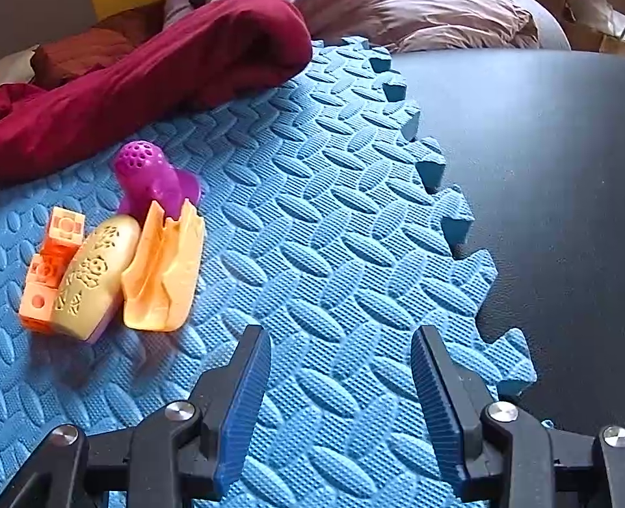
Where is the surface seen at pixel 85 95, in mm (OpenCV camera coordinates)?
(-185, -123, 265)

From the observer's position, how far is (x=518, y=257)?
19.3 cm

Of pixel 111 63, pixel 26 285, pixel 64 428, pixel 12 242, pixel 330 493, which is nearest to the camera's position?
pixel 64 428

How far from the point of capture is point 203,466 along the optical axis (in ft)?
0.219

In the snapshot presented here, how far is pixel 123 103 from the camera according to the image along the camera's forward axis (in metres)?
0.254

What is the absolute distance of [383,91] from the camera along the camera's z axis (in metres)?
0.282

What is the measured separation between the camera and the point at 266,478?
140mm

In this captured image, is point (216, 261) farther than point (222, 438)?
Yes

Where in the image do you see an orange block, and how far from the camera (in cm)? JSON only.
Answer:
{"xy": [49, 275], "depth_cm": 18.4}

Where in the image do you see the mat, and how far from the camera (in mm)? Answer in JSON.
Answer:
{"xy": [317, 229], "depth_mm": 210}

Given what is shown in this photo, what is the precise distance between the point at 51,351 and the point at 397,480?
0.184 m

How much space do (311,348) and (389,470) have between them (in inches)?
2.48

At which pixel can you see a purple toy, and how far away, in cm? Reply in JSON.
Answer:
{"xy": [153, 175], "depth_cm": 20.3}

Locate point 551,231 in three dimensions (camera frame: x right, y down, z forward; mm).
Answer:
(140, -12, 203)

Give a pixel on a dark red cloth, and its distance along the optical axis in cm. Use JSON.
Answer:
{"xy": [153, 79], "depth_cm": 24.6}

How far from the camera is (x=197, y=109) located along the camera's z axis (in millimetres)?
283

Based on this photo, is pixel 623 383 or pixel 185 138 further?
pixel 185 138

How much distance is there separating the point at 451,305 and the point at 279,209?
105mm

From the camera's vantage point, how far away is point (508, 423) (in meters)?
0.074

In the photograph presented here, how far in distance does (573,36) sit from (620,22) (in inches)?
5.65

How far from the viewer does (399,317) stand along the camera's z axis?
0.575 ft

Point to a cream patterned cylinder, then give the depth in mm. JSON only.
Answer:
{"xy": [95, 282], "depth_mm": 170}
